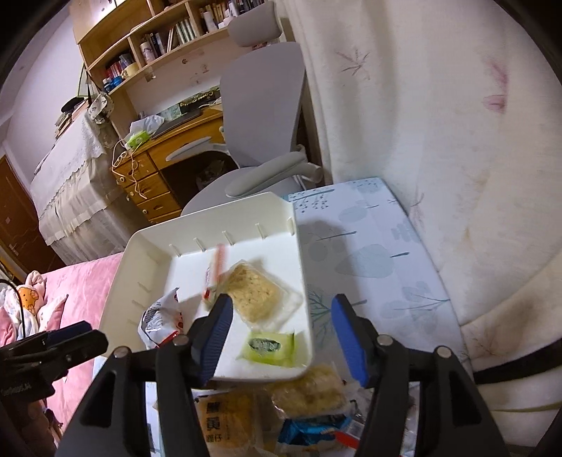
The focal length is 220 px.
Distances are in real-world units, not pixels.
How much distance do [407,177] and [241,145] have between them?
67.4 cm

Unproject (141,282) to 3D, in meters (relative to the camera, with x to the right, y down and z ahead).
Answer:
(-0.259, 0.074, 0.330)

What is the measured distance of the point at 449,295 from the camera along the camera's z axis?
0.718ft

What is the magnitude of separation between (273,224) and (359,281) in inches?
6.21

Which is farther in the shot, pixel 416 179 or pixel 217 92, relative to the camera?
pixel 217 92

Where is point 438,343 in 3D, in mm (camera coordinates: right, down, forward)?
(190, 124, 189)

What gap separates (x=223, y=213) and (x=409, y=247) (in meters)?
0.290

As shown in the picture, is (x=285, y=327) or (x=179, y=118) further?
(x=179, y=118)

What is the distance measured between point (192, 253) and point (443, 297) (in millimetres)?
420

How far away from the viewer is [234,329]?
10.61 inches

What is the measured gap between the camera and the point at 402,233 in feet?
0.993

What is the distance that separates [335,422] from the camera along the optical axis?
15.1cm

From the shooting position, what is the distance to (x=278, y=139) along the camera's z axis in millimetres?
620

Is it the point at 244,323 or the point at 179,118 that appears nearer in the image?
the point at 244,323

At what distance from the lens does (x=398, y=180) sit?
0.339m

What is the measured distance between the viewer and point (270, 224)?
34.2 centimetres

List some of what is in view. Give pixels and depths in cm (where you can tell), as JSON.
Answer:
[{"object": "blue packet", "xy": [316, 432]}, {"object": "yellow-green packet", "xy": [269, 346], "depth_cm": 23.0}, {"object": "red-and-white packet", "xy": [216, 270]}, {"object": "blue leaf-print cover", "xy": [368, 253], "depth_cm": 29.8}, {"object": "white tray", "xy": [210, 212], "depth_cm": 31.8}]

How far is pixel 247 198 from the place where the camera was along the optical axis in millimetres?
304
